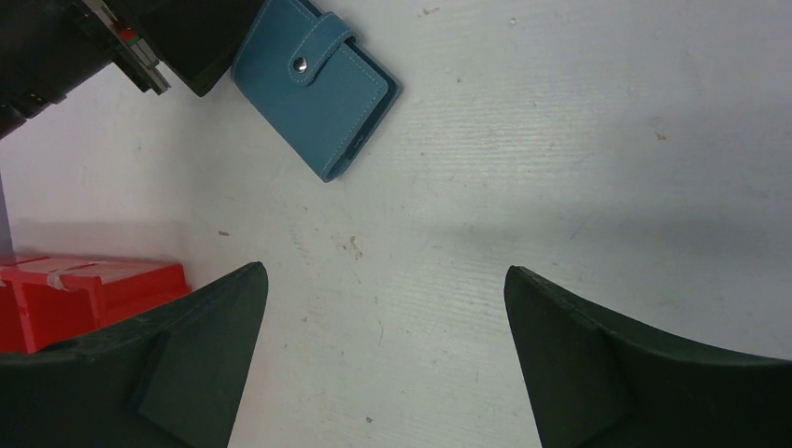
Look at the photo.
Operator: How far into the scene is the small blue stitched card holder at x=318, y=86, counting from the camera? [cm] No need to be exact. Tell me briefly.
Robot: 25cm from the camera.
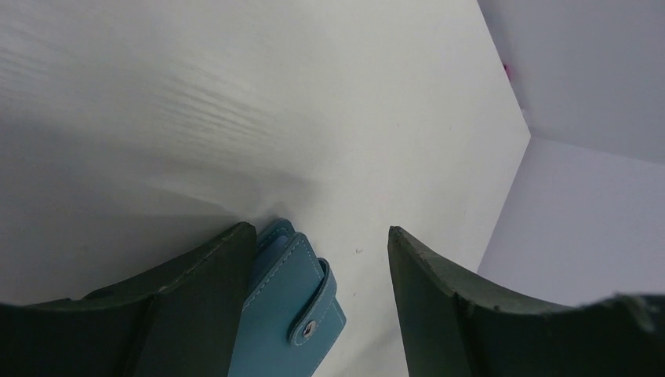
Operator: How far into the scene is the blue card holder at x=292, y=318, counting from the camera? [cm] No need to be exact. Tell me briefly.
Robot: 17cm from the camera.
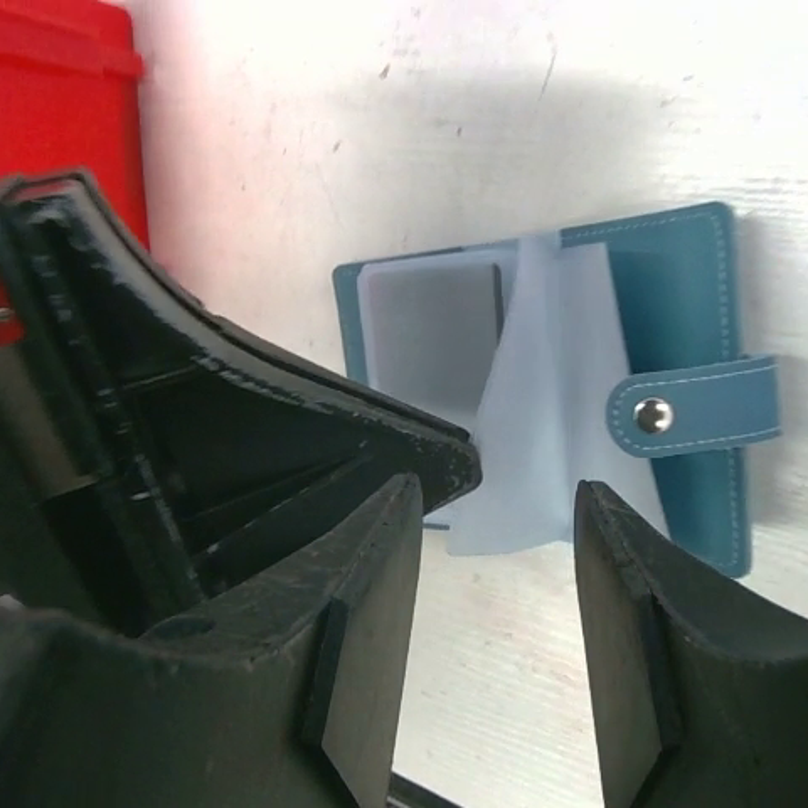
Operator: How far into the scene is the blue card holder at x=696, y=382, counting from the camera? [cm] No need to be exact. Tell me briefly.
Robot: 19cm from the camera.
